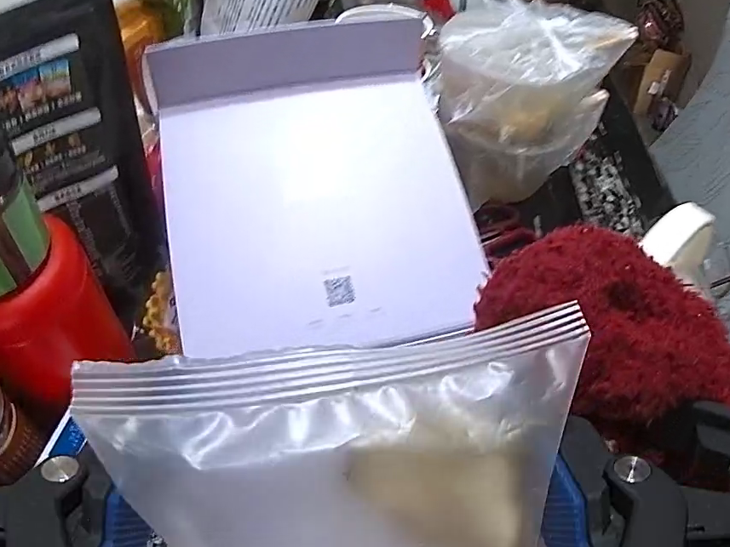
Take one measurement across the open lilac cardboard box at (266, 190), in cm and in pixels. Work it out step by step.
Physical size ≈ 22.2 cm
Endpoints: (165, 202), (455, 169)
Size in the image = √((455 − 165)² + (202 − 169)²) = 292 px
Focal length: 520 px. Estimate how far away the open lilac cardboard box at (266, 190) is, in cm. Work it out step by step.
Distance = focal length × physical size / size in the image = 520 × 22.2 / 292 = 39.5 cm
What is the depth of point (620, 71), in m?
2.10
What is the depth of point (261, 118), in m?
0.40
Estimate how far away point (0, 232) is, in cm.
23.2
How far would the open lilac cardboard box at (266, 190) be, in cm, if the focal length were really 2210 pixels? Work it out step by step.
Distance = focal length × physical size / size in the image = 2210 × 22.2 / 292 = 168.0 cm
